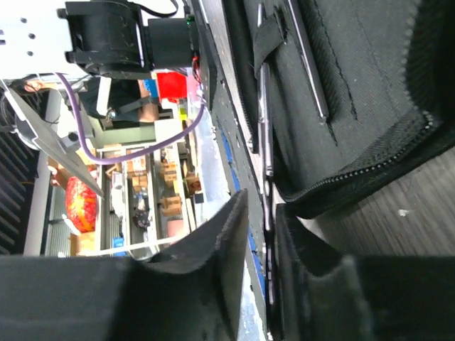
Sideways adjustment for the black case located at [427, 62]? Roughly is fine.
Right 3 centimeters.
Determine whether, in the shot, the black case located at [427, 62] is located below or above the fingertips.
Above.
